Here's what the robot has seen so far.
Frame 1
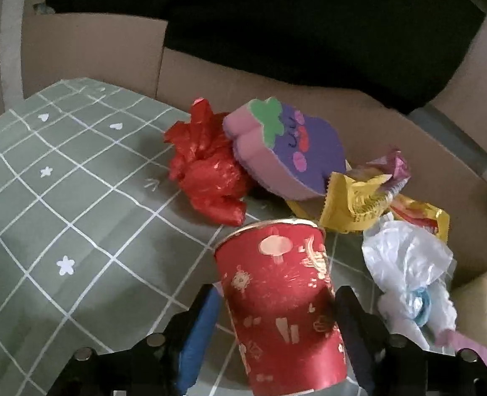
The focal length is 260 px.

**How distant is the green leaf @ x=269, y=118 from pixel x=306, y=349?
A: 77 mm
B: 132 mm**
B

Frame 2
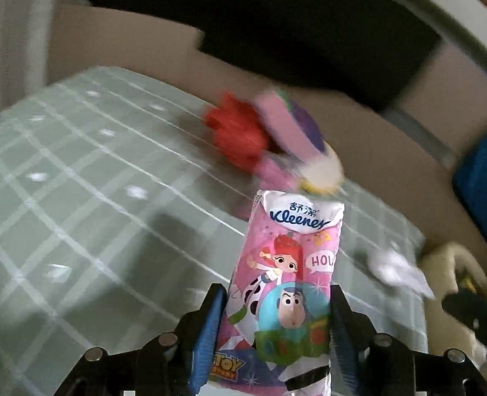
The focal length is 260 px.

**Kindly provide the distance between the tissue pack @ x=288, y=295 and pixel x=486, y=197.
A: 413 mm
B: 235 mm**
A

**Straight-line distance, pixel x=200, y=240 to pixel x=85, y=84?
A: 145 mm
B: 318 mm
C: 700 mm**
B

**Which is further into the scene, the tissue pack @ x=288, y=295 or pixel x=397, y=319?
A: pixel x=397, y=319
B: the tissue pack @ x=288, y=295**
A

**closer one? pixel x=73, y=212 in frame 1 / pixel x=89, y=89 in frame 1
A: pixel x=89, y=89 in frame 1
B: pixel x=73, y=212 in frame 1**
B

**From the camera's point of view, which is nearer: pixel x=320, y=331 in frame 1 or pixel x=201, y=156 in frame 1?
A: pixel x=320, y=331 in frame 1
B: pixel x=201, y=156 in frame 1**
A

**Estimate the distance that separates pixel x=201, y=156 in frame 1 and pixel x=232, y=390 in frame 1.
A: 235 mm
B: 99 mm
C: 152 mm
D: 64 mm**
C

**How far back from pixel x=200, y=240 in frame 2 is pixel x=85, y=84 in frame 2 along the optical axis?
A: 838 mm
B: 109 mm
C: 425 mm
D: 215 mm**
B

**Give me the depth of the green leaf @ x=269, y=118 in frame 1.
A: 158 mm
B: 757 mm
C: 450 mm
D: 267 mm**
A

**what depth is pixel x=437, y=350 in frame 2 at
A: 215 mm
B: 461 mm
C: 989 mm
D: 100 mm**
A

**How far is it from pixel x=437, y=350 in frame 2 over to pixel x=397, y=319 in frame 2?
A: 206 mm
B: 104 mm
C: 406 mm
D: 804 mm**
B

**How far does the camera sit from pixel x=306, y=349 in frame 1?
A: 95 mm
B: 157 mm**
A

